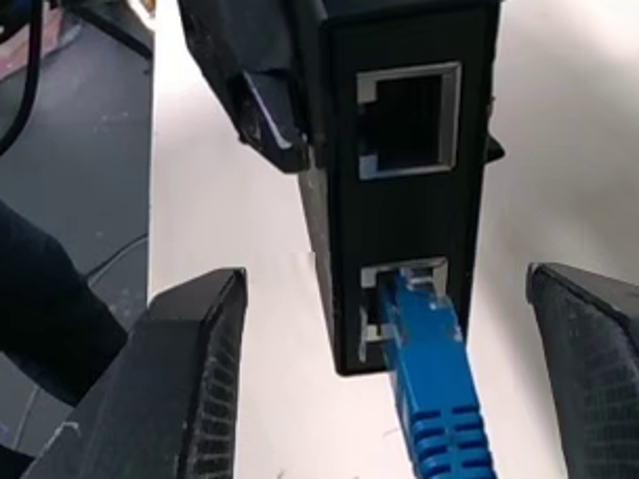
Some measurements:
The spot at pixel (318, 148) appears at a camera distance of 11cm.
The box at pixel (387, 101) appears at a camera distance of 10cm.
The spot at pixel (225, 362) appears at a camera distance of 9cm.
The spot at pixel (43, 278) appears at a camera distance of 89cm.
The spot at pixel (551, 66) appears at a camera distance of 29cm.
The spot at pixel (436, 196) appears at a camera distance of 11cm.
